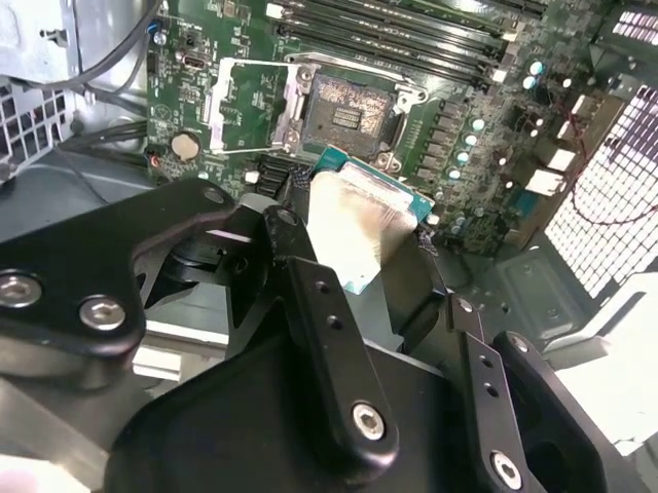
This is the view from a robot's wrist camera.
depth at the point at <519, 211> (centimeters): 33
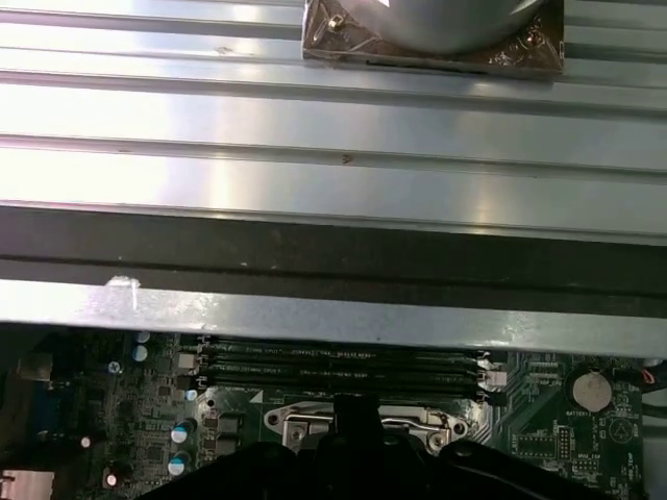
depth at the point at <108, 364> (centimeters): 21
